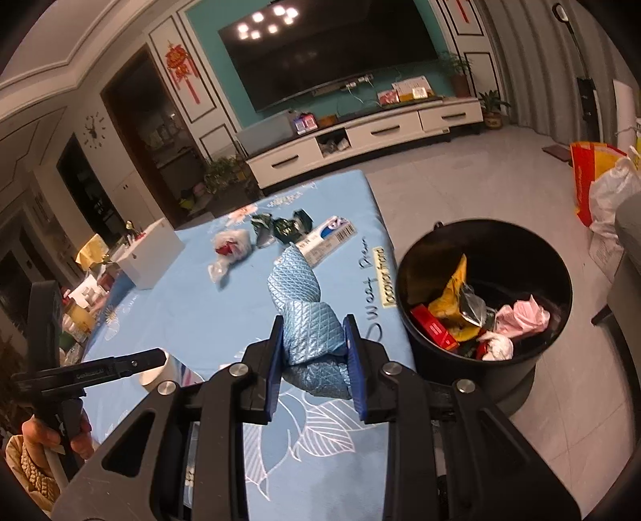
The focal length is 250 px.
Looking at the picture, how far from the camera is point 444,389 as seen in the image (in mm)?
71

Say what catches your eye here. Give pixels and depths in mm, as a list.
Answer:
- soft quilted blue wrapper (305,317): 115 mm
- trash bin (483,241): 300 mm

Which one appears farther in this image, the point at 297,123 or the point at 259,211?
the point at 297,123

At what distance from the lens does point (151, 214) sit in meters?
2.555

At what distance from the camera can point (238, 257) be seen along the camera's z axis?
458mm

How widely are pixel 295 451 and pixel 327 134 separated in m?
1.988

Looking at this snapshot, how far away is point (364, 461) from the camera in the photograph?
0.486 feet

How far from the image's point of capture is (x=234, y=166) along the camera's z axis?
6.627ft

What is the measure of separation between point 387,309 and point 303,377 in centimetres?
17.7

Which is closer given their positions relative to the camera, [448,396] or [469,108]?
[448,396]

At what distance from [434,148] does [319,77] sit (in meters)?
1.101

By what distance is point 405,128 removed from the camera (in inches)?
64.46

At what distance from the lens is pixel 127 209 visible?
8.134 feet

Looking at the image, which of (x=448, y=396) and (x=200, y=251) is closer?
(x=448, y=396)

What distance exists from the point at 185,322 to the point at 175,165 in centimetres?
356.3

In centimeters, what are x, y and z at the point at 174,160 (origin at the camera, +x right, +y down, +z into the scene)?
(-210.6, -148.5, 298.5)

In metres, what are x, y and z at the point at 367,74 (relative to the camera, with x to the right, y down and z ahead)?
(0.422, -1.549, 1.592)

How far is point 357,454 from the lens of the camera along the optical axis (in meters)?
0.155
